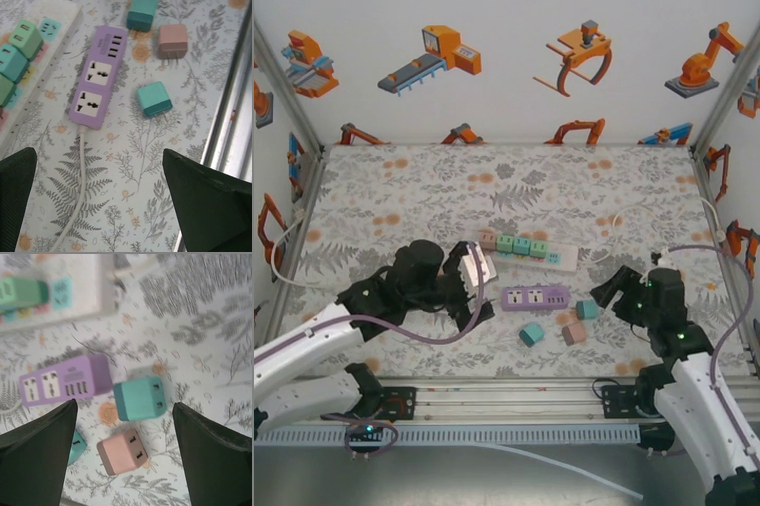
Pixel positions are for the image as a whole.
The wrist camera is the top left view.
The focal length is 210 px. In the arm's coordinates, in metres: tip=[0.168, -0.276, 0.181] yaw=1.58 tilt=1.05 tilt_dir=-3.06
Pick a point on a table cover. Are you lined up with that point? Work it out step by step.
Table cover: pixel (130, 173)
Where the gripper would land if it went straight down: (114, 158)
Gap right in the picture ≈ 0.025 m
Gap up in the picture ≈ -0.022 m
Picture right, in the arm's axes = (cos(yaw), sin(yaw)) = (cos(1.58), sin(1.58)) = (-0.009, 1.000)
Picture up, in the arm's axes = (-sin(yaw), cos(yaw)) = (-1.000, -0.009)
Move = gap right × picture right + gap up × picture up = 0.025 × (-0.009, 1.000) + (-0.022) × (-1.000, -0.009) = (0.022, 0.025) m
Goal = tip + move = (0.168, -0.276) + (0.022, 0.025) = (0.190, -0.251) m
Distance to move = √(0.022² + 0.025²) = 0.033 m
Lined up (within 0.02 m)? 0.033 ≥ 0.02, so no
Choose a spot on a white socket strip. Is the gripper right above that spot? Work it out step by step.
White socket strip: pixel (64, 18)
Where the gripper would land if it went straight down: (114, 158)
Gap right in the picture ≈ -0.075 m
Gap up in the picture ≈ 0.224 m
Picture right, in the arm's axes = (cos(yaw), sin(yaw)) = (cos(1.58), sin(1.58)) = (-0.009, 1.000)
Picture up, in the arm's axes = (-sin(yaw), cos(yaw)) = (-1.000, -0.009)
Move = gap right × picture right + gap up × picture up = -0.075 × (-0.009, 1.000) + 0.224 × (-1.000, -0.009) = (-0.223, -0.077) m
Goal = tip + move = (0.168, -0.276) + (-0.223, -0.077) = (-0.055, -0.353) m
Distance to move = √((-0.223)² + (-0.077)²) = 0.236 m
Lined up (within 0.02 m)? 0.236 ≥ 0.02, so no
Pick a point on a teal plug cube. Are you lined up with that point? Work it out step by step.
Teal plug cube: pixel (154, 98)
Where the gripper would land if it went straight down: (114, 158)
Gap right in the picture ≈ 0.061 m
Gap up in the picture ≈ 0.085 m
Picture right, in the arm's axes = (cos(yaw), sin(yaw)) = (cos(1.58), sin(1.58)) = (-0.009, 1.000)
Picture up, in the arm's axes = (-sin(yaw), cos(yaw)) = (-1.000, -0.009)
Move = gap right × picture right + gap up × picture up = 0.061 × (-0.009, 1.000) + 0.085 × (-1.000, -0.009) = (-0.086, 0.060) m
Goal = tip + move = (0.168, -0.276) + (-0.086, 0.060) = (0.082, -0.216) m
Distance to move = √((-0.086)² + 0.060²) = 0.105 m
Lined up (within 0.02 m)? 0.105 ≥ 0.02, so no
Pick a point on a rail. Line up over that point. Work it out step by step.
Rail: pixel (241, 115)
Where the gripper would land if it went straight down: (114, 158)
Gap right in the picture ≈ 0.190 m
Gap up in the picture ≈ 0.062 m
Picture right, in the arm's axes = (cos(yaw), sin(yaw)) = (cos(1.58), sin(1.58)) = (-0.009, 1.000)
Picture up, in the arm's axes = (-sin(yaw), cos(yaw)) = (-1.000, -0.009)
Move = gap right × picture right + gap up × picture up = 0.190 × (-0.009, 1.000) + 0.062 × (-1.000, -0.009) = (-0.064, 0.189) m
Goal = tip + move = (0.168, -0.276) + (-0.064, 0.189) = (0.104, -0.087) m
Distance to move = √((-0.064)² + 0.189²) = 0.200 m
Lined up before moving (within 0.02 m)? 0.200 ≥ 0.02, so no
